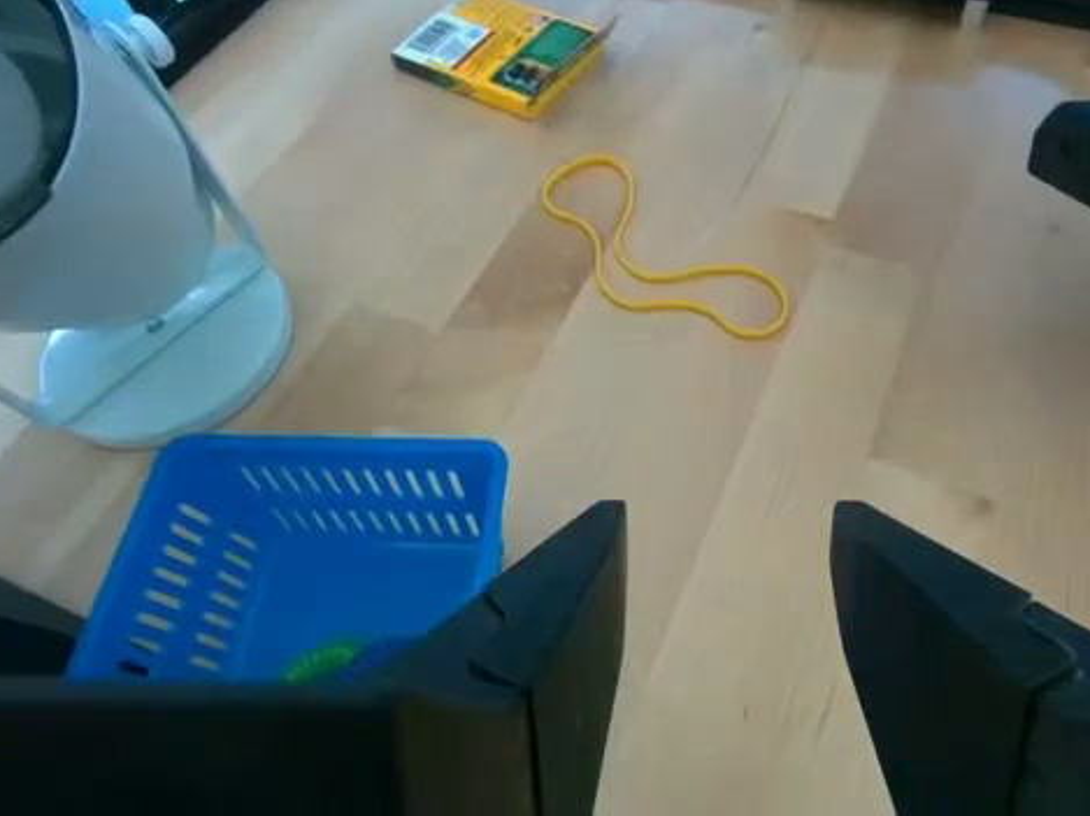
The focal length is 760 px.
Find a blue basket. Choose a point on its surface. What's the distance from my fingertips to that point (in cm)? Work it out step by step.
Where the fingertips would meet: pixel (727, 536), depth ≈ 11.0 cm
Blue basket: pixel (307, 545), depth ≈ 27.8 cm
Ahead = object depth − fingertip depth = 27.8 − 11.0 = 16.8 cm
Right of the fingertips ≈ -14.0 cm
Down from the fingertips ≈ 3.3 cm
Distance = √(ahead² + right² + down²) = √(16.8² + (-14.0)² + 3.3²) = 22.1 cm
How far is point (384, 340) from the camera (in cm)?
33.0
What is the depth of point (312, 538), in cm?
27.8
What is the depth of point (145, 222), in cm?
24.7
